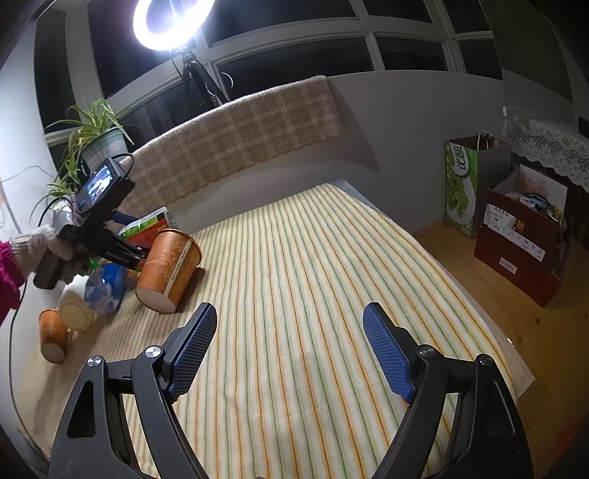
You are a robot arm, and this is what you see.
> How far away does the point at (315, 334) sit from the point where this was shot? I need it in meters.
0.162 m
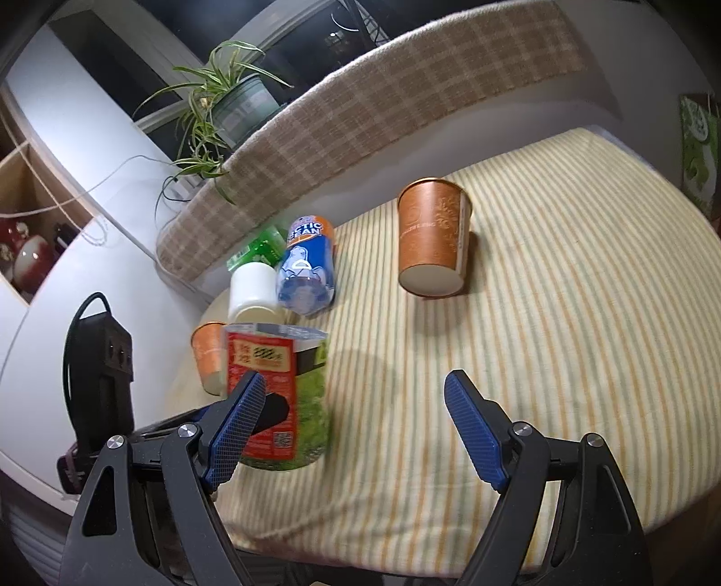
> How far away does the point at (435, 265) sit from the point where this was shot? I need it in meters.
0.188 m
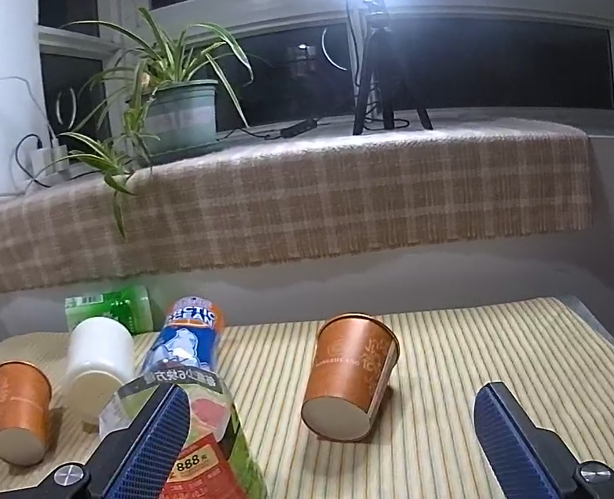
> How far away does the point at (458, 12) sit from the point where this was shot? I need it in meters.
1.066 m
